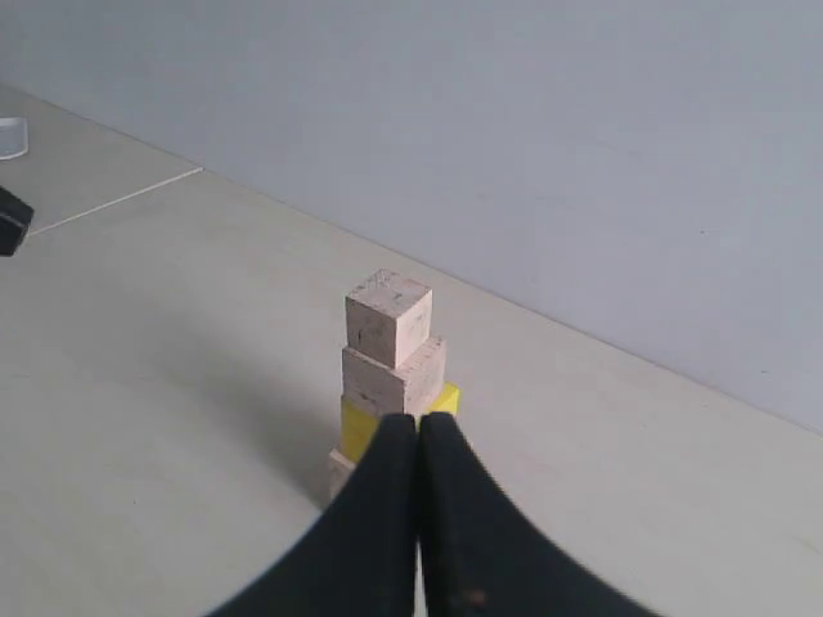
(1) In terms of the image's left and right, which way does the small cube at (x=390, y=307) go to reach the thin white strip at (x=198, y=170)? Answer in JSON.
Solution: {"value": "left"}
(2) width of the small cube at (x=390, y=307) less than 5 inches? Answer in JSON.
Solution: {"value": true}
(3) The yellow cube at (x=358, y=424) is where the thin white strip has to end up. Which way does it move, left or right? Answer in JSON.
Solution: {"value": "right"}
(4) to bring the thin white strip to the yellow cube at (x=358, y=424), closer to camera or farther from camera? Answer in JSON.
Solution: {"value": "closer"}
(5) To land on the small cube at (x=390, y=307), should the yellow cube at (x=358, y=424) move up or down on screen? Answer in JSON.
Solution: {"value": "up"}
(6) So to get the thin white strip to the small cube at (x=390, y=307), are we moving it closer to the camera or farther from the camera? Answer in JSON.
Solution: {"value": "closer"}
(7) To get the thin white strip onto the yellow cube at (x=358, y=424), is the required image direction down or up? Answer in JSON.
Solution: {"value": "down"}
